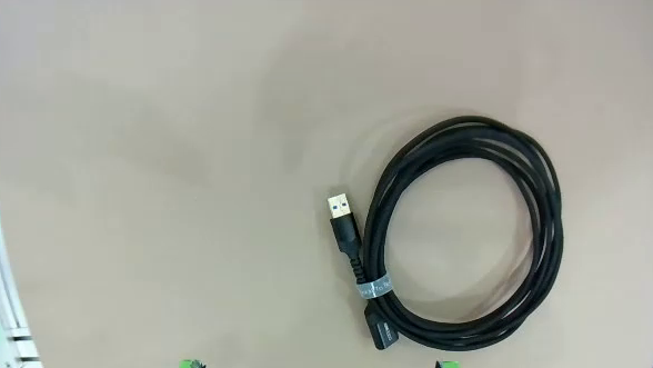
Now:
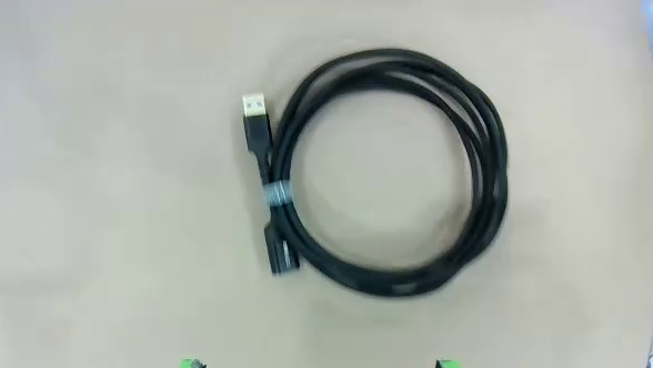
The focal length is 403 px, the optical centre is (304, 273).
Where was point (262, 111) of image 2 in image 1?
moved
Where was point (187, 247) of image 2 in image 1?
out of view
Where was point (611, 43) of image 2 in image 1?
out of view
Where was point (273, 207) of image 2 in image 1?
moved
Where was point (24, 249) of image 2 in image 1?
out of view
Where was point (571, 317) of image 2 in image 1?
out of view
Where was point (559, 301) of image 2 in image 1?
out of view
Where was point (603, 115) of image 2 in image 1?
out of view
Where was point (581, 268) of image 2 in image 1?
out of view
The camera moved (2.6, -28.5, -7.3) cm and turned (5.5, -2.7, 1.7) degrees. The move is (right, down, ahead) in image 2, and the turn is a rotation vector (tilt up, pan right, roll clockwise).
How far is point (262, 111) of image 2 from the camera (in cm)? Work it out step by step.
In image 1: it moved, so can't triangulate
Depth by eye ≈ 21.9 cm
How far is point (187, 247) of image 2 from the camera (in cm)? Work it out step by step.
In image 1: out of view, so can't triangulate
Depth by eye ≈ 24.6 cm
